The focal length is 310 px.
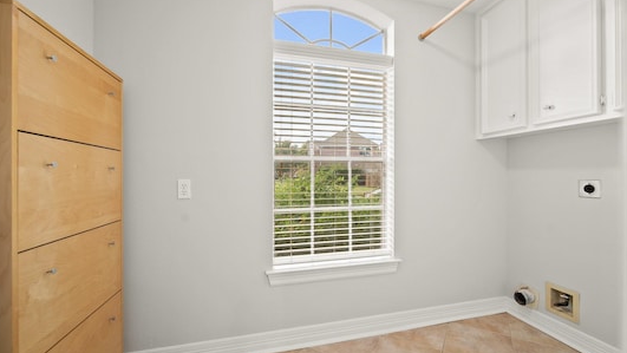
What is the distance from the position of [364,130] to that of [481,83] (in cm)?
103

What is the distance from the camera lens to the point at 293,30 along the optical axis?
2.27 metres

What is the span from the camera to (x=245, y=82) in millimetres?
2039

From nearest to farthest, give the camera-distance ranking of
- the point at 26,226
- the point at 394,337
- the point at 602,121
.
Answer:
the point at 26,226, the point at 602,121, the point at 394,337

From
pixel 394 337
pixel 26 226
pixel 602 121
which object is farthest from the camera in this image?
pixel 394 337

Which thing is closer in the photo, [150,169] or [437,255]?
[150,169]

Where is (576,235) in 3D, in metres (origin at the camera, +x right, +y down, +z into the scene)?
(1.74, 0.39, 1.97)

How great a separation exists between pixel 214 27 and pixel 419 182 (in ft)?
5.81

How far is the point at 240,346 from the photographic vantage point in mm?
1999

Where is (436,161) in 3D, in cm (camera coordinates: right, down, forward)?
(96, -12, 240)

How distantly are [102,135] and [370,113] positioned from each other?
5.45 feet

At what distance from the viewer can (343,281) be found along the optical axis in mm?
2207

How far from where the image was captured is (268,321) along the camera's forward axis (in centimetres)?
206

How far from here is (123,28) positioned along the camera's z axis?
1888mm

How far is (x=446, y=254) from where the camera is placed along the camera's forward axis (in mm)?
2418

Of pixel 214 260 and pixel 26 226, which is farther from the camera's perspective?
pixel 214 260

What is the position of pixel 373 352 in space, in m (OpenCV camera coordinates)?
(0.39, 1.13, 1.99)

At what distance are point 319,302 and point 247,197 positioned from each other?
0.87 meters

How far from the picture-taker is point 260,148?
6.78 feet

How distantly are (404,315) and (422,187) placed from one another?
3.18 ft

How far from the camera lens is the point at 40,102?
3.67 ft

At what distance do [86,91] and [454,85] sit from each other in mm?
2354
